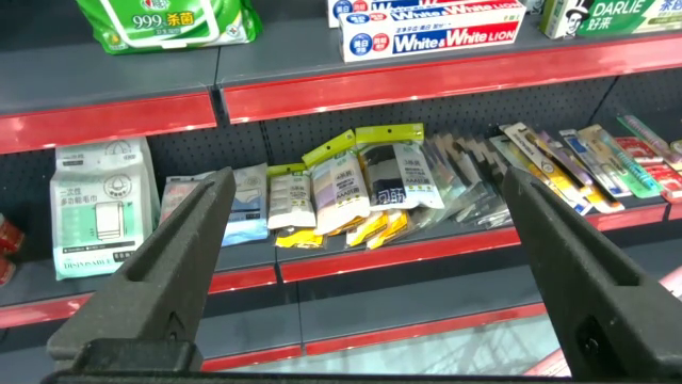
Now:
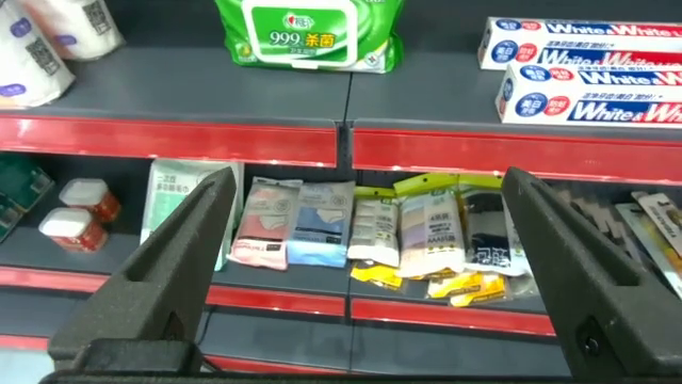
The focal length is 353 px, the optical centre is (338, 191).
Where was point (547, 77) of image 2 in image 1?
[366, 20]
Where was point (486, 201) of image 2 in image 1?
[380, 152]
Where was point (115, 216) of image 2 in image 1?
[20, 245]
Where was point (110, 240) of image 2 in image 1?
[19, 270]
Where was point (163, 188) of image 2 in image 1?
[68, 202]
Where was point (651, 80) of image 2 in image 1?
[441, 12]
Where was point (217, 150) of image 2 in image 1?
[105, 131]
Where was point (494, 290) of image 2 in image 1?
[400, 226]
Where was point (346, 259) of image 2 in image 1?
[268, 231]
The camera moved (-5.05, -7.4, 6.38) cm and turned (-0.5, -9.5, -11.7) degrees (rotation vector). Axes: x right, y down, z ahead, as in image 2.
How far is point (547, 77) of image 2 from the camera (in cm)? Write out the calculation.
In image 1: (366, 20)
Lens distortion: small
Corrected for the turn = (366, 20) rotated by (0.5, 9.5, 11.7) degrees = (462, 26)
Shift in x = 462 - 547 = -85 px
Pixels from centre = 462 - 338 = 124 px
Depth = (focal length * move right - pixels from centre * move ahead) / shift = (353 * (-5.05) - 124 * 6.38) / (-85) = (-1782.65 - 791.12) / (-85) = -2573.77 / (-85) = 30.3 cm
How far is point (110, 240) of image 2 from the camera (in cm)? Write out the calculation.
In image 1: (19, 270)
Lens distortion: small
Corrected for the turn = (19, 270) rotated by (0.5, 9.5, 11.7) degrees = (105, 205)
Shift in y = 205 - 240 = -35 px
Pixels from centre = 205 - 191 = 14 px
Depth = (focal length * move down - pixels from centre * move ahead) / shift = (353 * (-7.4) - 14 * 6.38) / (-35) = (-2612.2 - 89.32) / (-35) = -2701.52 / (-35) = 77.2 cm
